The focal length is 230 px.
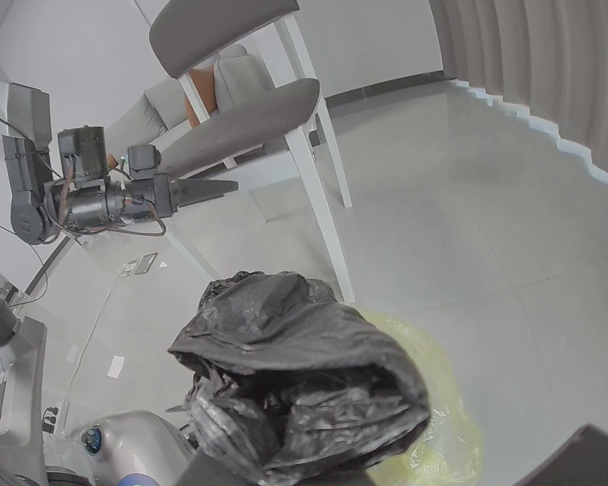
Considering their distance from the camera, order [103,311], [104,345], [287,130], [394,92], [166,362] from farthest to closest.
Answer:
[394,92] → [103,311] → [104,345] → [166,362] → [287,130]

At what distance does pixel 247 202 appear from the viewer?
38.08 inches

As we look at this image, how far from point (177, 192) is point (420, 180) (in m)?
0.712

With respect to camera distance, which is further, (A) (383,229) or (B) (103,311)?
(B) (103,311)

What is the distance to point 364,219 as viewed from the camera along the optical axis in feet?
2.189

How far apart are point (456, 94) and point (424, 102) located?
9.26 inches

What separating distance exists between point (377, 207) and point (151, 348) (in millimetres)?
819

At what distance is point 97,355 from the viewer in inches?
23.55

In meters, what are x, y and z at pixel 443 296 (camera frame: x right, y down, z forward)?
(0.298, 0.108, 0.443)

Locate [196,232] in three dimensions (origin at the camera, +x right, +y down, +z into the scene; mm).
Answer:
(-478, -52, 951)

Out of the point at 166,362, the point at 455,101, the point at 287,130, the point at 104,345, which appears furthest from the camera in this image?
the point at 455,101

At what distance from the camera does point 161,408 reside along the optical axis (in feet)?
1.379

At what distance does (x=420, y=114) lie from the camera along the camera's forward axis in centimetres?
103.3

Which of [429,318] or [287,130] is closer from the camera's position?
[287,130]

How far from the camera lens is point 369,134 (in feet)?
3.391

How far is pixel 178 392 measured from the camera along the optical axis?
44.8 cm

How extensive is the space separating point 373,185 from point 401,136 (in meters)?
0.377

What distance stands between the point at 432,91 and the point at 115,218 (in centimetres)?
172.2

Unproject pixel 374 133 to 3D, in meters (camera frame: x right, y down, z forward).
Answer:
(0.344, -0.515, 1.023)

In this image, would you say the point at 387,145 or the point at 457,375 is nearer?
the point at 457,375

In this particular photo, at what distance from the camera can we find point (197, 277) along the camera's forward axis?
73.4 centimetres

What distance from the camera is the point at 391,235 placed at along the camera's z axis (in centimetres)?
59.5

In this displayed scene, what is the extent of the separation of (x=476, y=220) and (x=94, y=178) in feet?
2.528
